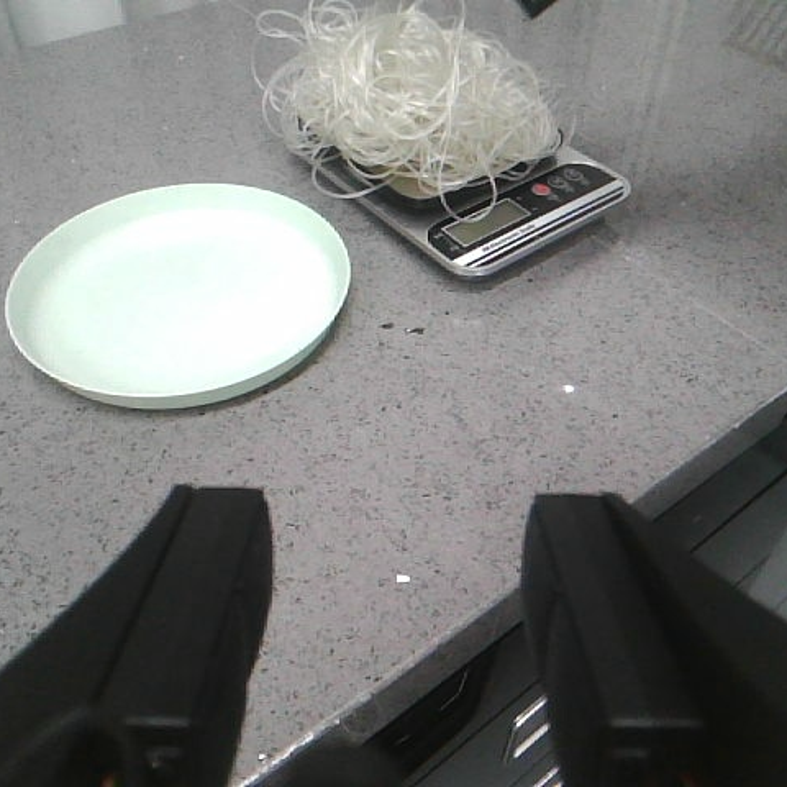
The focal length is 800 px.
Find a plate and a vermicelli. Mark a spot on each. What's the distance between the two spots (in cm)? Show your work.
Plate: pixel (177, 292), depth ≈ 45.8 cm
Vermicelli: pixel (410, 86), depth ≈ 45.7 cm
Gap in the image plane ≈ 17.6 cm
Depth gap = 45.8 - 45.7 = 0.1 cm
Total distance = √(gap in the image plane² + depth gap²) = √(17.6² + 0.1²) = 17.6 cm
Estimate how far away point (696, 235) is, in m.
0.509
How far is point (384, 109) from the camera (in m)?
0.455
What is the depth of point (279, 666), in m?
0.306
